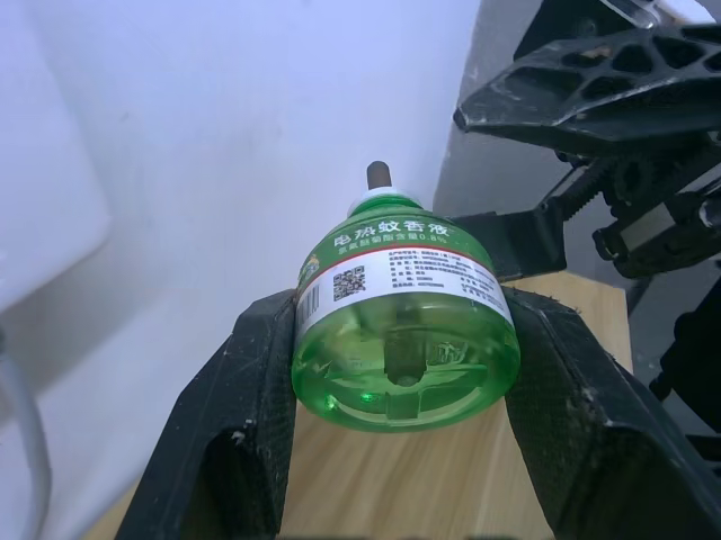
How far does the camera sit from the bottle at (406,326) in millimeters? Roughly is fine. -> 72 mm
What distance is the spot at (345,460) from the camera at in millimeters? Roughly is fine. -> 302 mm
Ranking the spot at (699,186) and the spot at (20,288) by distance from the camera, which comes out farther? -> The spot at (20,288)
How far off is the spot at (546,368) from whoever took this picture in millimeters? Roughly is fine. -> 71 mm
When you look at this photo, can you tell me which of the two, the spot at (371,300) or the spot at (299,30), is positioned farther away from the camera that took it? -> The spot at (299,30)
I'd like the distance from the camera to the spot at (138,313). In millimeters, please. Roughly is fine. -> 244 mm
